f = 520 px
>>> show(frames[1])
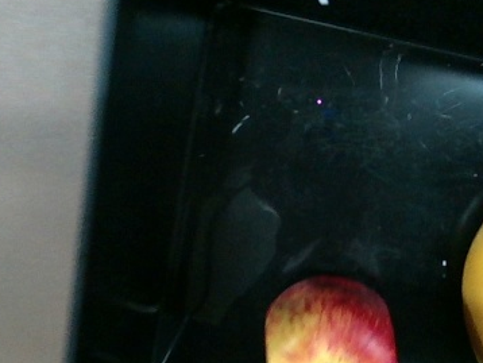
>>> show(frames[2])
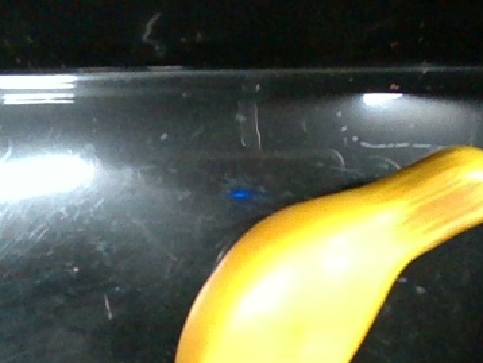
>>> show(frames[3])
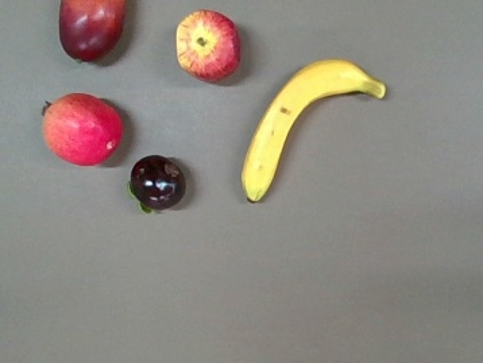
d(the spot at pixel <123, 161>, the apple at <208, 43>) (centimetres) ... 17.7
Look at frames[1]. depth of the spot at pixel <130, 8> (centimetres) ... 19.7
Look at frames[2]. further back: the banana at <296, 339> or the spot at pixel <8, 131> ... spot at pixel <8, 131>
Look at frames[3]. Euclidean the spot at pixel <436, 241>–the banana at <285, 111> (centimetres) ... 22.8
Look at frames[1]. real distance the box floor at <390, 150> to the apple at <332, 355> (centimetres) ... 11.0
